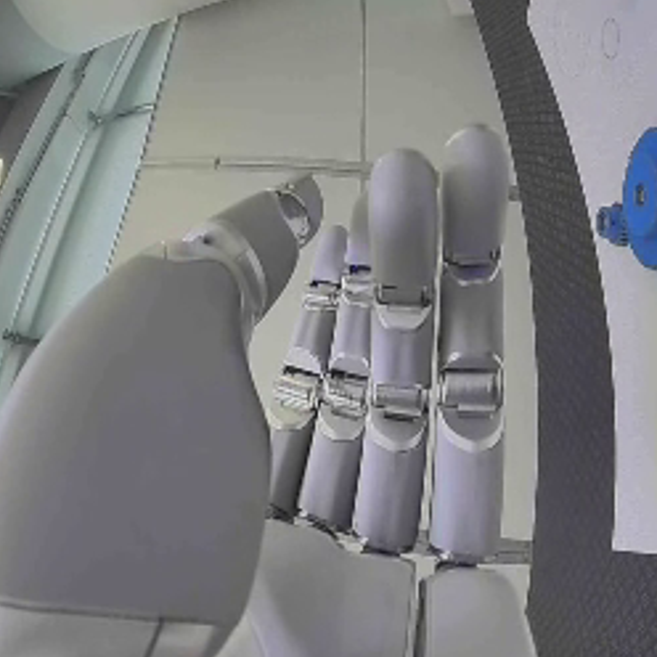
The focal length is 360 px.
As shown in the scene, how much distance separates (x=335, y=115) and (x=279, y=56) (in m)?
0.37

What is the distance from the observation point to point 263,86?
131.0cm

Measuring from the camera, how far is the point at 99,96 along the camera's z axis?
1697 mm

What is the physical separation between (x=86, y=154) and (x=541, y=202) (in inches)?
83.49

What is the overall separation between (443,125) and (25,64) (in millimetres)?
1823

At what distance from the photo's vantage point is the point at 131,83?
170.2 centimetres

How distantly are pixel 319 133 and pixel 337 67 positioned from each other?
273 millimetres

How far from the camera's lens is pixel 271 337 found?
0.93 meters

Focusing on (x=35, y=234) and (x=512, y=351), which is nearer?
(x=512, y=351)

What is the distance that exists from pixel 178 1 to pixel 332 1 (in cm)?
71.2

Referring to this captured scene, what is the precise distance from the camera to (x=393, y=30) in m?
1.30

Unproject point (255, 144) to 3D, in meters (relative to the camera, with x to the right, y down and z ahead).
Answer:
(-0.252, -0.549, 1.251)

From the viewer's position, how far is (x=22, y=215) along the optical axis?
134.9 centimetres

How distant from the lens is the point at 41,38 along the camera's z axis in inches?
38.96

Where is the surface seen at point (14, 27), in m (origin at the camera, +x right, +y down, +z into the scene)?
(-1.243, -1.049, 0.901)

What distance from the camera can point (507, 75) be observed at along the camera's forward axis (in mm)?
391

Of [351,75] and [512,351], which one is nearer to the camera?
[512,351]

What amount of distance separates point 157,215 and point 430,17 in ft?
4.28

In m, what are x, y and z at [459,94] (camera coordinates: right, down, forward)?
(0.511, -0.662, 1.204)

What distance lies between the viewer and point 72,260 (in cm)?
145.1
